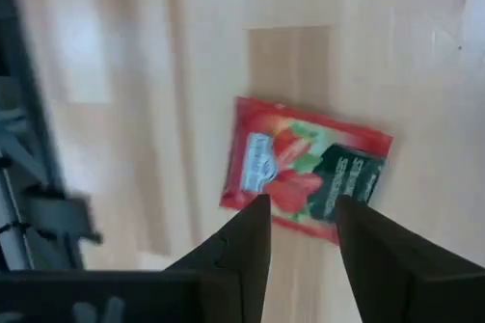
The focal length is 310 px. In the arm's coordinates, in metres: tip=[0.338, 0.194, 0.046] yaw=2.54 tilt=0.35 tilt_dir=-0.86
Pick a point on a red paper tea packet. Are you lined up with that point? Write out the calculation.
Red paper tea packet: at (308, 158)
Going straight down, the gripper lands at: (322, 172)
Offset right in the picture ~ -0.007 m
Offset up in the picture ~ 0.006 m
Picture right, in the arm's axes = (cos(yaw), sin(yaw)) = (cos(2.54), sin(2.54)) = (-0.824, 0.566)
Picture up, in the arm's axes = (-sin(yaw), cos(yaw)) = (-0.566, -0.824)
Move = offset right * picture right + offset up * picture up = -0.007 * (-0.824, 0.566) + 0.006 * (-0.566, -0.824) = (0.002, -0.009) m
Goal = tip + move = (0.338, 0.194) + (0.002, -0.009) = (0.340, 0.185) m
Length of the move = sqrt(0.002**2 + (-0.009)**2) = 0.009 m
Lined up (within 0.02 m)? 0.009 < 0.02, so yes
